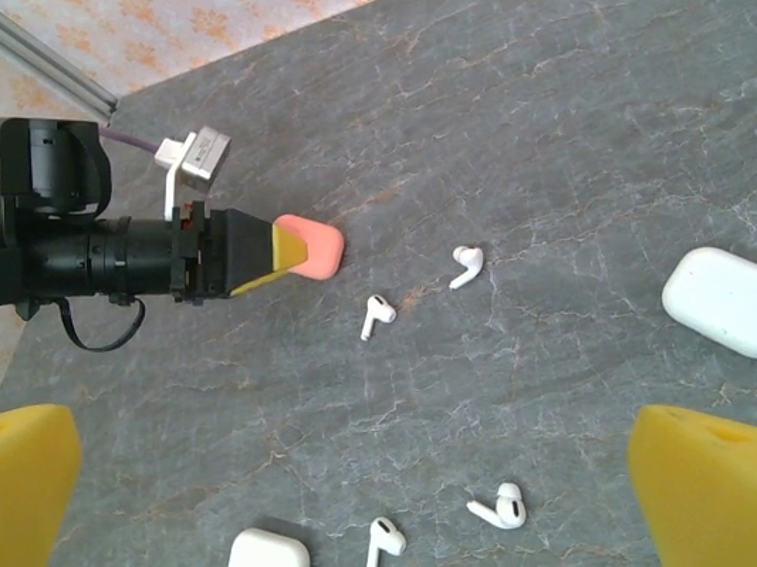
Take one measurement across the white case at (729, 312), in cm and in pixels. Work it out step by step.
True size ~ 4.3 cm
Edges: (717, 340), (753, 263)
Size in pixels = sqrt((753 - 717)**2 + (340 - 263)**2) = 85 px
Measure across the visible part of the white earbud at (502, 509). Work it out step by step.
True size ~ 2.4 cm
Edges: (484, 520), (521, 499)
Size in pixels = sqrt((521 - 484)**2 + (520 - 499)**2) = 43 px
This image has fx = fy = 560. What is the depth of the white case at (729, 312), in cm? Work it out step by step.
Depth = focal length * true size / size in pixels = 560 * 4.3 / 85 = 28.3 cm
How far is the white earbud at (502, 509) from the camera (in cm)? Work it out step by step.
Depth = focal length * true size / size in pixels = 560 * 2.4 / 43 = 31.3 cm
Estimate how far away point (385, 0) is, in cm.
58.5
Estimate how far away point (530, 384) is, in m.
0.330
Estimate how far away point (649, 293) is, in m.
0.316
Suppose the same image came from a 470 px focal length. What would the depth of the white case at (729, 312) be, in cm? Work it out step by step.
Depth = focal length * true size / size in pixels = 470 * 4.3 / 85 = 23.8 cm
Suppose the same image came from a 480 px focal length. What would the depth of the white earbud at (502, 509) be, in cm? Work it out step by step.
Depth = focal length * true size / size in pixels = 480 * 2.4 / 43 = 26.8 cm
